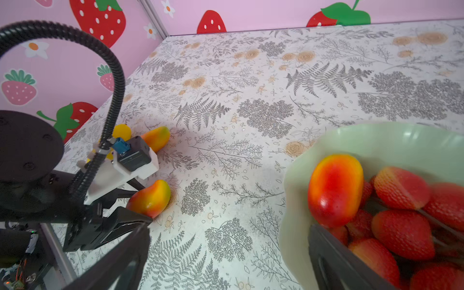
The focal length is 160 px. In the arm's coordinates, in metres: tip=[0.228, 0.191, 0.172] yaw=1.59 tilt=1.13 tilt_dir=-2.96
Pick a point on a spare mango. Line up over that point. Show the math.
Spare mango: at (157, 138)
Where the gripper would land: (265, 253)
Offset right in the picture ≈ -0.205 m
Offset up in the picture ≈ 0.204 m
Picture right, in the arm's axes = (cos(yaw), sin(yaw)) = (cos(1.59), sin(1.59)) = (-0.019, 1.000)
Picture up, in the arm's axes = (-sin(yaw), cos(yaw)) = (-1.000, -0.019)
Move = offset right × picture right + offset up × picture up = -0.205 × (-0.019, 1.000) + 0.204 × (-1.000, -0.019) = (-0.200, -0.209) m
New position = tip + move = (0.228, 0.191) + (-0.200, -0.209) = (0.028, -0.018) m
Distance to move = √((-0.200)² + (-0.209)²) = 0.289 m
Lined up before moving (within 0.02 m)? 0.289 ≥ 0.02, so no
